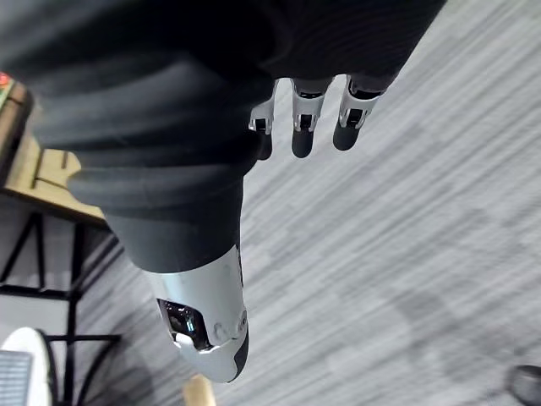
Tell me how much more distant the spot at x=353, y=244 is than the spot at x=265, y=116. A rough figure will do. ~549 millimeters
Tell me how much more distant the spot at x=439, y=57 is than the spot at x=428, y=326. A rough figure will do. ~218 millimeters
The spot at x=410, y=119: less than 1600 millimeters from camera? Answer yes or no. Yes
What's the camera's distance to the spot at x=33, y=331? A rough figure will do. ~753 millimeters
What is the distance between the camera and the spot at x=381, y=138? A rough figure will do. ~767 millimeters
